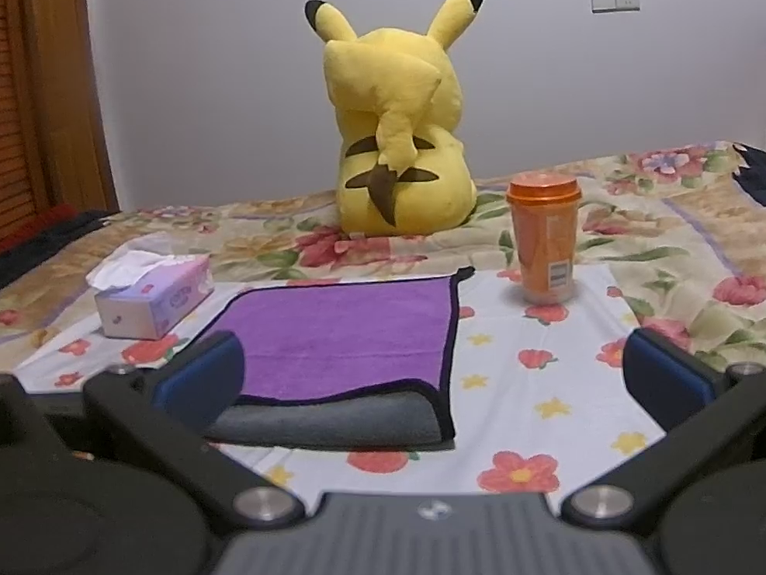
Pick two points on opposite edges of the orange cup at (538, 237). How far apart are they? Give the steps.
True span ≈ 6.7 cm
Opposite edges: (514, 237), (576, 237)
Apparent span = 576 − 514 = 62 px
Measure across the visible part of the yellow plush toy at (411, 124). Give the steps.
True span ≈ 35.7 cm
Opposite edges: (399, 29), (425, 234)
Apparent span = √((425 − 399)² + (234 − 29)²) = 207 px
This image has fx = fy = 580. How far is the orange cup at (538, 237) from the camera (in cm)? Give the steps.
Depth = focal length × true span ÷ apparent span = 580 × 6.7 ÷ 62 = 62.7 cm
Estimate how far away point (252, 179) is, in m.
2.056
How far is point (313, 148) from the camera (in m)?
2.012
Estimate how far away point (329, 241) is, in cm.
99.6
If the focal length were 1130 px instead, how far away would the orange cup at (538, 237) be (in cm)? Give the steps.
Depth = focal length × true span ÷ apparent span = 1130 × 6.7 ÷ 62 = 122.1 cm
